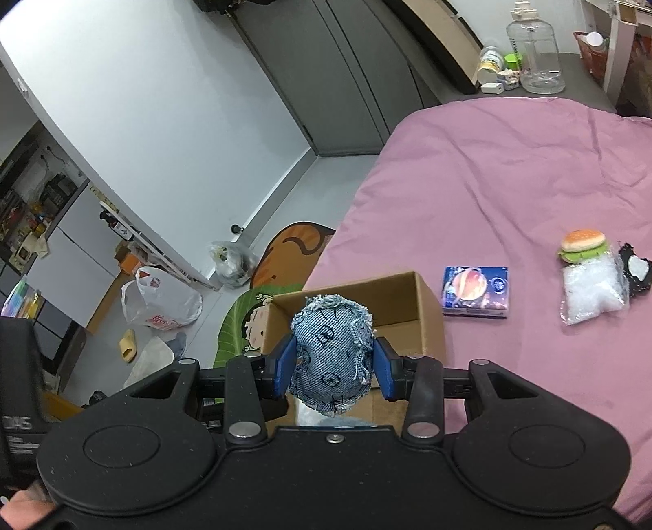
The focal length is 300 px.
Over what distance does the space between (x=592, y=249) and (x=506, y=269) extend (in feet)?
0.347

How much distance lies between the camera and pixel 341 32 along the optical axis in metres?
0.940

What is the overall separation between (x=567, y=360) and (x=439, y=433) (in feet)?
0.855

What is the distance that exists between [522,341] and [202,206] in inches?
49.41

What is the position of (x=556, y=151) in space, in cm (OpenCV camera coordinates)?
(33.8, -17.8, 34.7)

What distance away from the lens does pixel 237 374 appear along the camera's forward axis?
8.3cm

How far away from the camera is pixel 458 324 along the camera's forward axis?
0.981ft

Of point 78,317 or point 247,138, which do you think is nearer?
point 247,138

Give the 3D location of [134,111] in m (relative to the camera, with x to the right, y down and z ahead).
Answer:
(-0.762, -0.596, 0.857)

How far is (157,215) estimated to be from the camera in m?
1.049

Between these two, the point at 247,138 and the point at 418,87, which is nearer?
the point at 418,87

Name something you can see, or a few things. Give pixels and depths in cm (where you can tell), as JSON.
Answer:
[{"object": "denim pouch", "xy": [332, 350], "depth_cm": 13.4}, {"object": "small blue box", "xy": [476, 292], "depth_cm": 28.7}, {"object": "toy burger", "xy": [582, 244], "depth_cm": 24.0}, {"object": "clear bag", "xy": [590, 292]}]

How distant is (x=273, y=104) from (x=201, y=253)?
0.822 meters

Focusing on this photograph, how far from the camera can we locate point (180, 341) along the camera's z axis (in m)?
1.216

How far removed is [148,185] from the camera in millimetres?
990

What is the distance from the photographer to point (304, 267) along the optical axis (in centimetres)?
115.2

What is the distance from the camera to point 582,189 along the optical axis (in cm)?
29.6

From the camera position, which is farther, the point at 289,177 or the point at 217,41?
the point at 289,177
